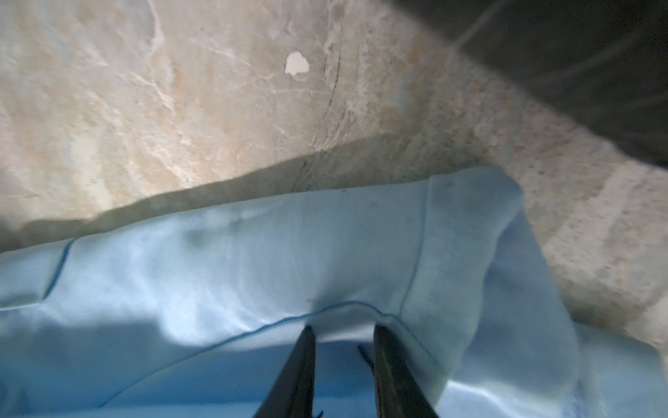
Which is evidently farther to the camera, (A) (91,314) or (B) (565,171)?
(A) (91,314)

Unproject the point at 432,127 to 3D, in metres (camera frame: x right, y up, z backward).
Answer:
(0.031, 0.025, -0.081)

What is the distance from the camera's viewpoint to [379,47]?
7.9 cm

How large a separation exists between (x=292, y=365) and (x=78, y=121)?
0.130 m

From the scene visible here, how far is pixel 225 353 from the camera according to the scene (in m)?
0.098

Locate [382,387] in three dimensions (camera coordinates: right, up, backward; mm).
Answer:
(12, -51, -70)

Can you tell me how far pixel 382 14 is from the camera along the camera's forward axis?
0.250ft

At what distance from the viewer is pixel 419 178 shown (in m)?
0.086

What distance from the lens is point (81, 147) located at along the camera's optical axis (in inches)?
4.04

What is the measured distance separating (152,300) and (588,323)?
0.564 ft

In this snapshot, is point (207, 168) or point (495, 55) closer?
point (495, 55)

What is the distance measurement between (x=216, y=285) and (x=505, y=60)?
0.413 ft

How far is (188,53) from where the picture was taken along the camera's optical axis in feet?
0.288

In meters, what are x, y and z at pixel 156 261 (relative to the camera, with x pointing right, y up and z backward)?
(-0.076, -0.021, -0.095)

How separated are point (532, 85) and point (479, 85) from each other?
0.62 inches

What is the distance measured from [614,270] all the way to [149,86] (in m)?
0.186

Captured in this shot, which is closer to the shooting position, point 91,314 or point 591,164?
point 591,164

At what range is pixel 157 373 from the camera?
10.2 centimetres

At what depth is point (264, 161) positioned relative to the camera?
0.303 ft

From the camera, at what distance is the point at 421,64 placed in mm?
78

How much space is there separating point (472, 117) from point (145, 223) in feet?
0.429
